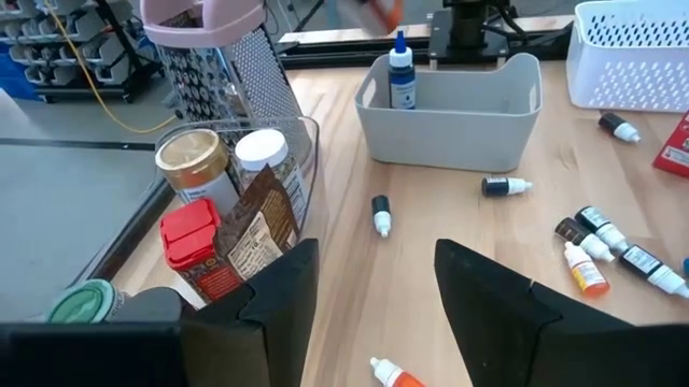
[request] For someone standing behind the camera and looking the same way, is the red-lidded jar at pixel column 190, row 225 to their right or left?
[reply] left
[request] If you nudge a selection box from the gold-lidded jar at pixel column 192, row 156 to the bottle at pixel column 592, row 283 on this image using arrow keys, do you press right or left?
[reply] right
[request] If a horizontal line swept up the image from its bottom edge, which would it touch first, the bottle at pixel column 592, row 283 or the gold-lidded jar at pixel column 192, row 156?
[reply] the bottle
[request] Coming at the bottle at pixel column 592, row 283 from the side opposite the red-lidded jar at pixel column 190, row 225: is that the left or right in the camera image?
[reply] right
